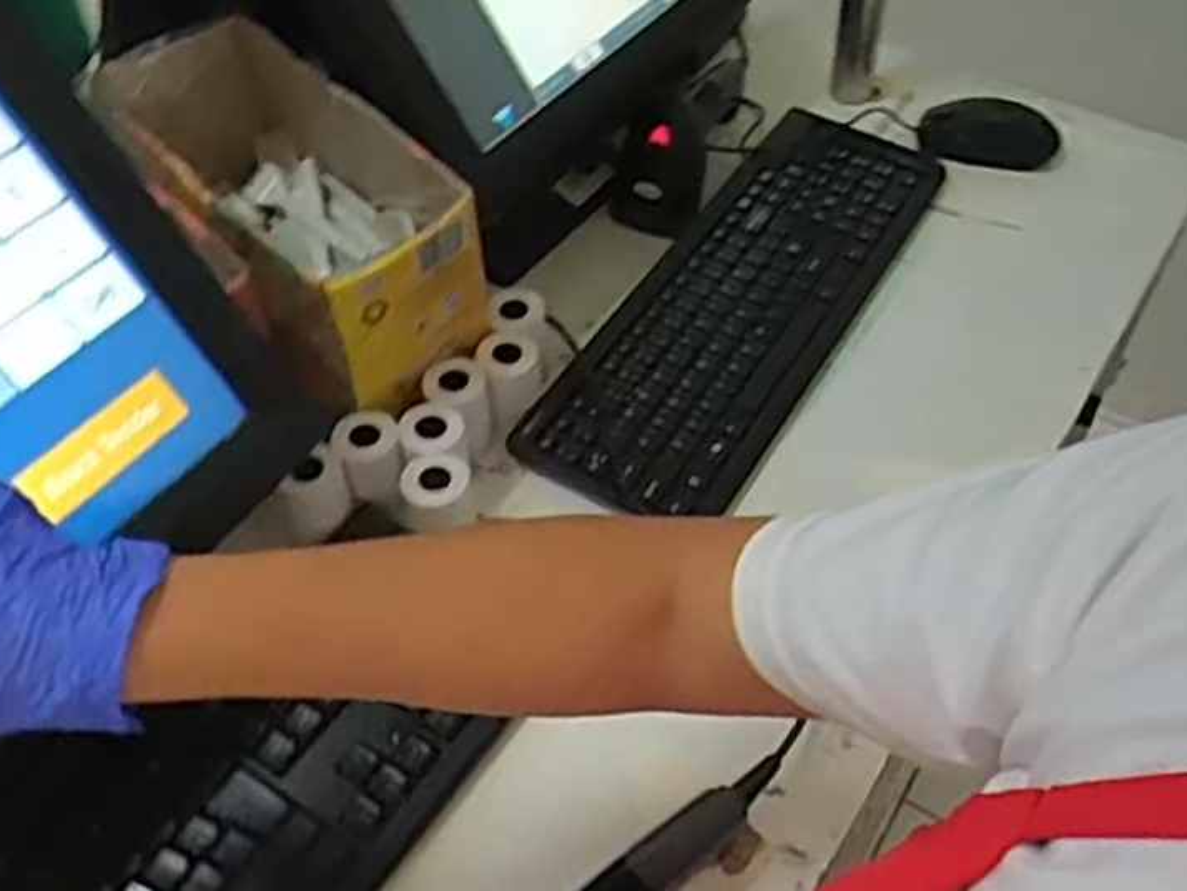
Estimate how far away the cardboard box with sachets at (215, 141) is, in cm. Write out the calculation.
Edge pixels: (129, 52), (406, 405)
Actual size ≈ 27.8 cm
Apparent size = √((406 - 129)² + (405 - 52)²) = 449 px
Focal length ≈ 1140 px
Depth = focal length × actual size / apparent size = 1140 × 27.8 / 449 = 70.6 cm
